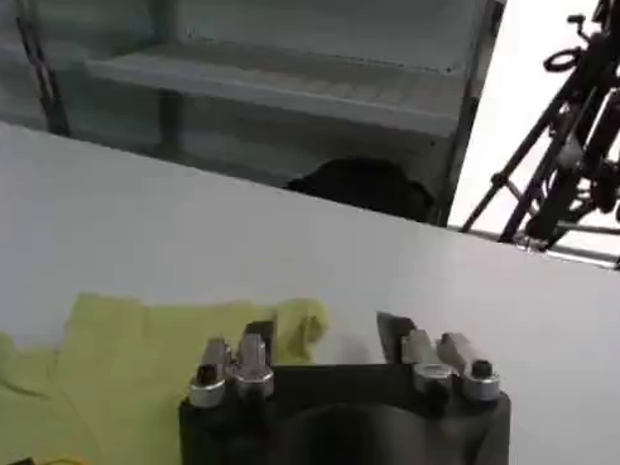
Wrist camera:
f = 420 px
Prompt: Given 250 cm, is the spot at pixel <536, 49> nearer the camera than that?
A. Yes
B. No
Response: A. Yes

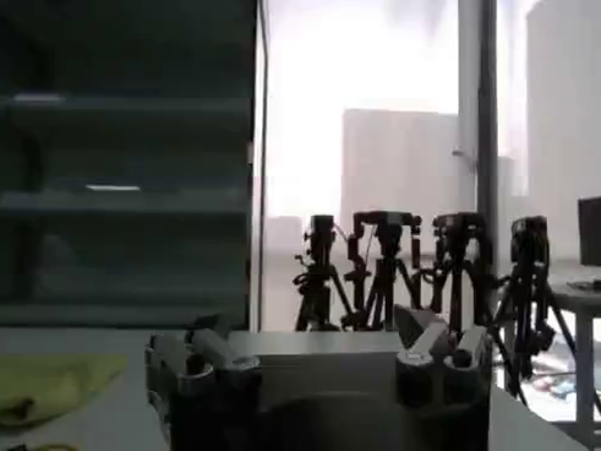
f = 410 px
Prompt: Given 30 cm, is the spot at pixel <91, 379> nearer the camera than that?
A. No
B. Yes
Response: A. No

